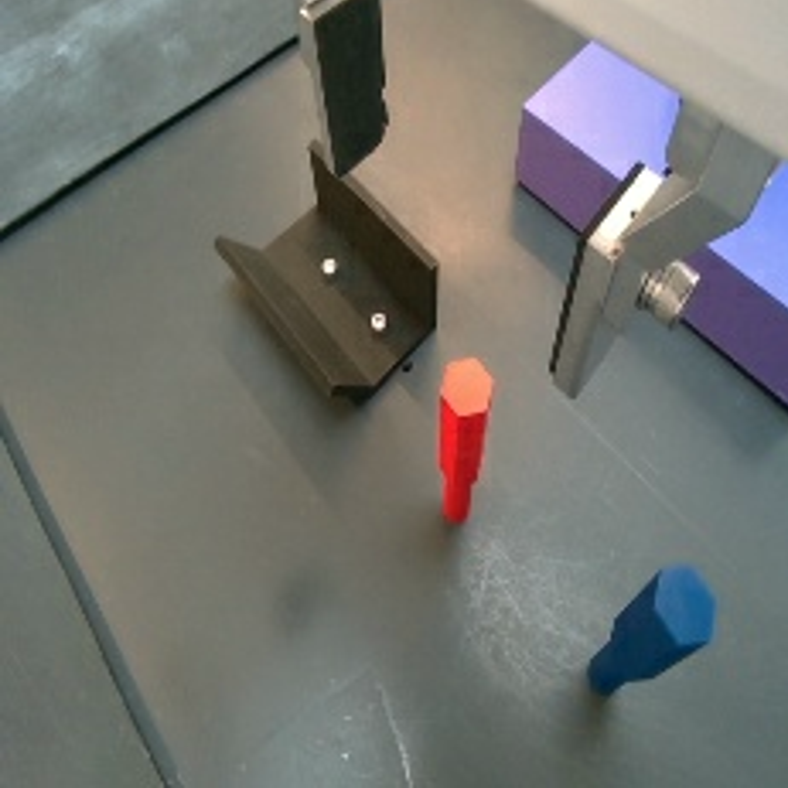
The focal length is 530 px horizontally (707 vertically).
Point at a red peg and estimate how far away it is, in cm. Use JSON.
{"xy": [462, 438], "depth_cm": 22.9}
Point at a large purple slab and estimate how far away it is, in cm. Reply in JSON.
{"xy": [598, 131], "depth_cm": 36.3}
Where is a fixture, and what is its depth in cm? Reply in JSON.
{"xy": [336, 295], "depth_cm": 36.4}
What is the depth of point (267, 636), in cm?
27.6
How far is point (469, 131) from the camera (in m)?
0.445
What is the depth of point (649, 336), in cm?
35.7
